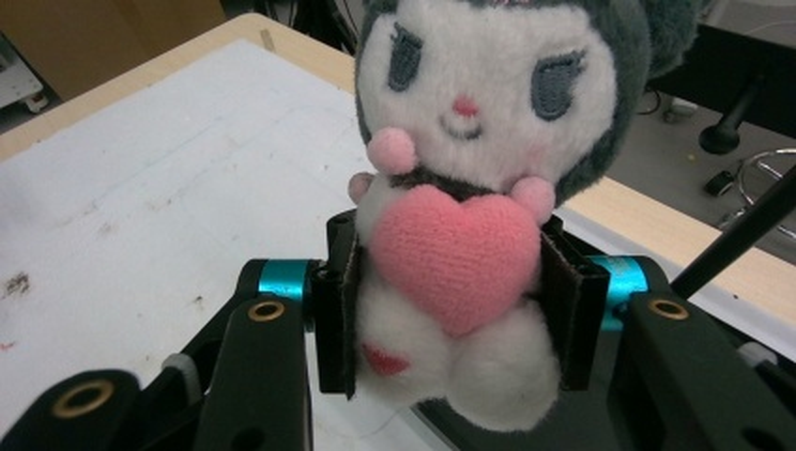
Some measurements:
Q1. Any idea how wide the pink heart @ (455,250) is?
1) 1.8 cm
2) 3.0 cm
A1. 2

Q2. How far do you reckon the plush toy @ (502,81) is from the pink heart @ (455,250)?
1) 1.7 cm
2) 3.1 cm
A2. 2

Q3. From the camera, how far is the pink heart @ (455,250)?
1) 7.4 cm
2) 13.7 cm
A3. 1

